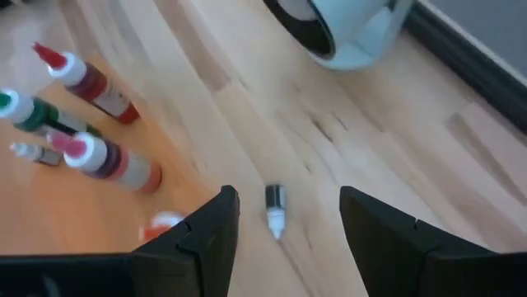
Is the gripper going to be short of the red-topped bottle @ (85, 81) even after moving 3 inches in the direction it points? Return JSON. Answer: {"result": true}
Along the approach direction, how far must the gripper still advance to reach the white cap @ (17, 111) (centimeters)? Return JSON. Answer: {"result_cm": 14.3}
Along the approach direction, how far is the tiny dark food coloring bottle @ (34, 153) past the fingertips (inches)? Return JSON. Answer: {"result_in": 7.2}
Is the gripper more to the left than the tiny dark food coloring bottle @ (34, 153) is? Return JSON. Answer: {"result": false}
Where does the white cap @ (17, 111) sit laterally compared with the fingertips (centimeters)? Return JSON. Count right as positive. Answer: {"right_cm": -23.7}
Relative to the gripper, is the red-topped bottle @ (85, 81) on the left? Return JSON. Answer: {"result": true}
